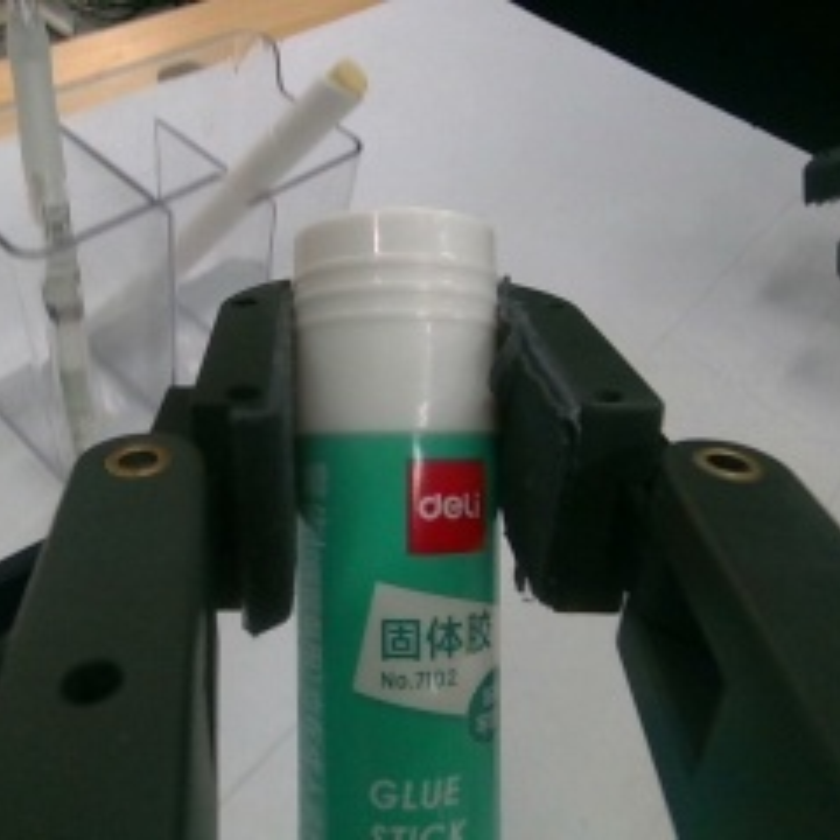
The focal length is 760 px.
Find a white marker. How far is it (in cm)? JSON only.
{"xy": [274, 166], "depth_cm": 22.1}
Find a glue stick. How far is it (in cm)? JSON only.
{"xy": [397, 526], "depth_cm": 9.4}
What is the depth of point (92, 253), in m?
0.19
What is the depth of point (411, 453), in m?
0.10
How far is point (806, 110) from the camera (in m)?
1.00
